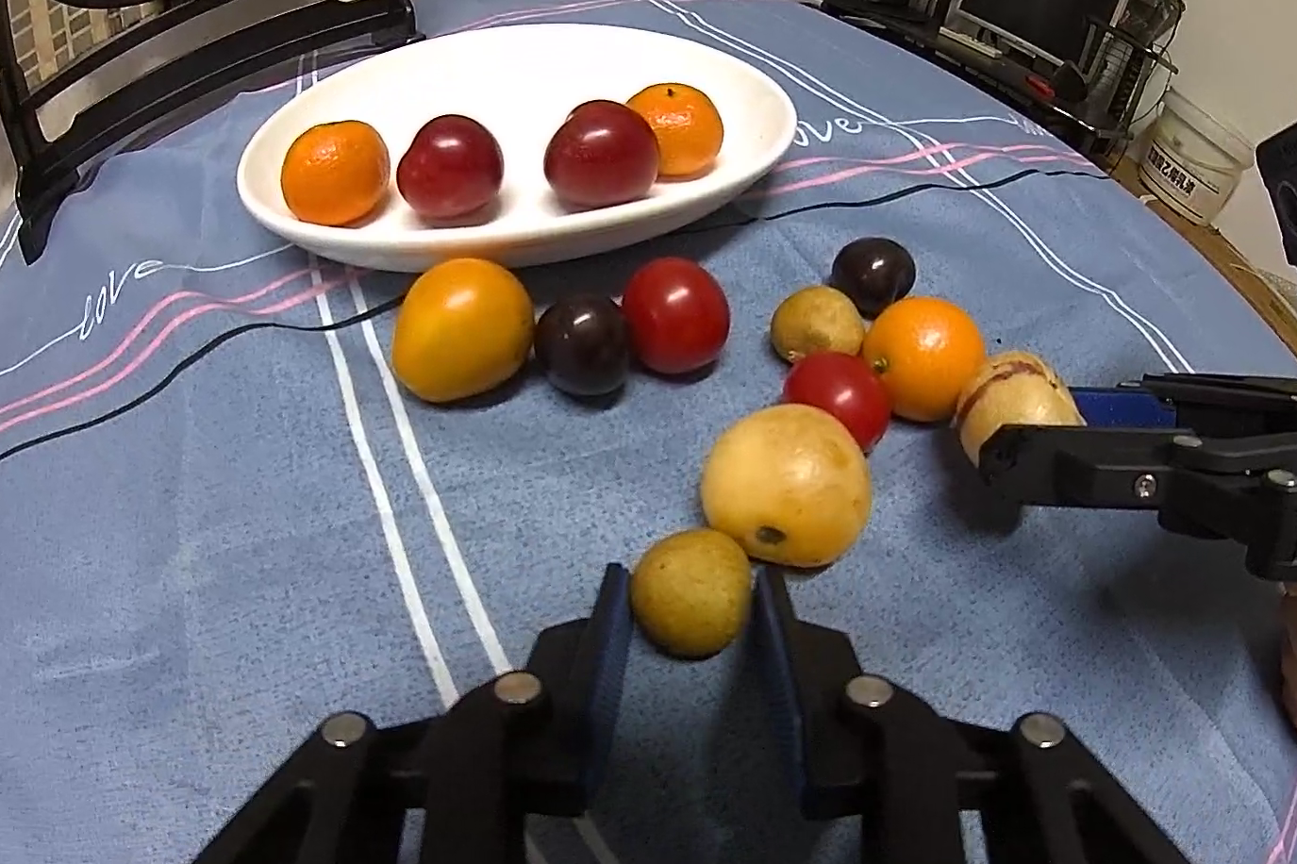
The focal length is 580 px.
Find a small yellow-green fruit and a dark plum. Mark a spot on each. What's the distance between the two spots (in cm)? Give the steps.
Small yellow-green fruit: at (691, 606), depth ≈ 10.7 cm
Dark plum: at (585, 344), depth ≈ 14.3 cm
Offset in the image plane ≈ 6.1 cm
Depth offset = 14.3 − 10.7 = 3.6 cm
Straight-line distance = √(offset in the image plane² + depth offset²) = √(6.1² + 3.6²) = 7.1 cm
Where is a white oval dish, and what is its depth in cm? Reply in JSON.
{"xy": [522, 61], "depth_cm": 28.6}
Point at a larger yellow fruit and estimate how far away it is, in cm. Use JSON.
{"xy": [786, 483], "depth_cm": 11.7}
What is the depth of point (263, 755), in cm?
8.6
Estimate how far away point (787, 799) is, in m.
0.101
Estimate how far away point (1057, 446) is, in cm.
10.7
